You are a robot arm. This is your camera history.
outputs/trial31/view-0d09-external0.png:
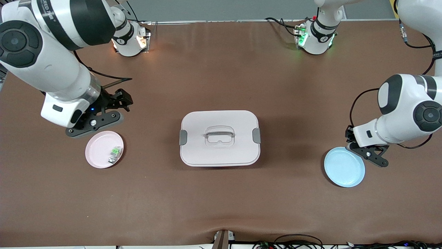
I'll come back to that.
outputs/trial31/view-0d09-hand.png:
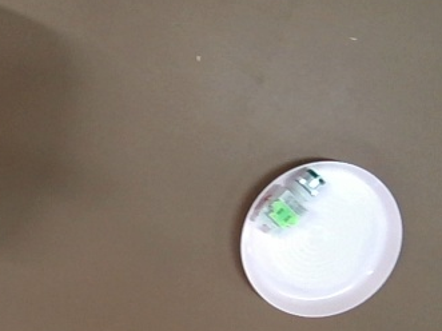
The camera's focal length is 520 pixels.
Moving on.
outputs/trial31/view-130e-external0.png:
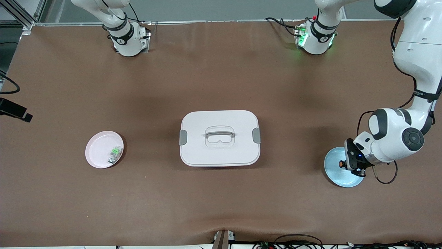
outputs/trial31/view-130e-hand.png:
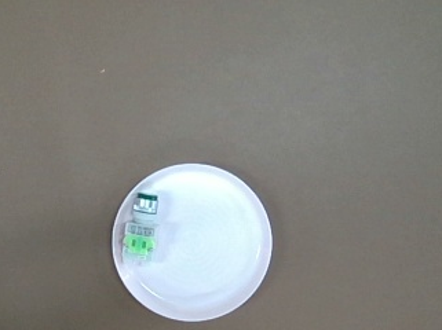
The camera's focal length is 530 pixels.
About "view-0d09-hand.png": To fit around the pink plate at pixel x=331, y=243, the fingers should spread 187mm.
